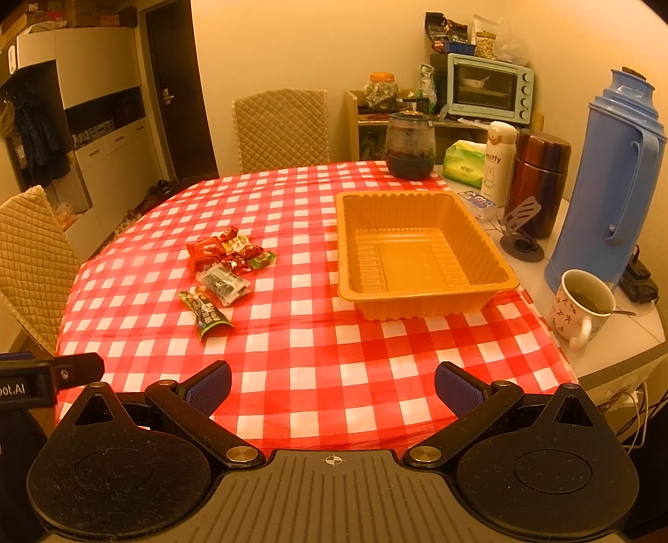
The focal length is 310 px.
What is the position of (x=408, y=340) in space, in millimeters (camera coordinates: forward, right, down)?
(355, 90, 61)

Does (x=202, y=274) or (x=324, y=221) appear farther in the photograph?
(x=324, y=221)

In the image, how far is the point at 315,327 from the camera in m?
0.382

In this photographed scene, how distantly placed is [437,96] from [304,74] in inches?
25.74

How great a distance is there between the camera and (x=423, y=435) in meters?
0.266

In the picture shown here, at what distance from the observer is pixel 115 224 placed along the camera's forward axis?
218.7 cm

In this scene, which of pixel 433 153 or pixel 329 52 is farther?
pixel 329 52

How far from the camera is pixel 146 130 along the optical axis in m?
2.494

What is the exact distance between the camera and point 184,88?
8.098 ft

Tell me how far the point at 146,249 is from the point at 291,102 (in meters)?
1.000

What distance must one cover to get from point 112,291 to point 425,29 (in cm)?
169.5

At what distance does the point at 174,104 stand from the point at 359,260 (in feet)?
10.802

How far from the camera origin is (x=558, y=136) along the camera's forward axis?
97.5 centimetres

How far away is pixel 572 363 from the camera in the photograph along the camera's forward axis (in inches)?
11.76

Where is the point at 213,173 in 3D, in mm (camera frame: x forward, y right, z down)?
(3058, -1287, -1239)

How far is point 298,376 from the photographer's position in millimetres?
330

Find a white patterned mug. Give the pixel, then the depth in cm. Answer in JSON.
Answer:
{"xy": [578, 315], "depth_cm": 28.6}

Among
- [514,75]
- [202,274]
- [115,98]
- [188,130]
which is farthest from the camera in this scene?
[188,130]

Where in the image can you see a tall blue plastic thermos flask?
[605,179]
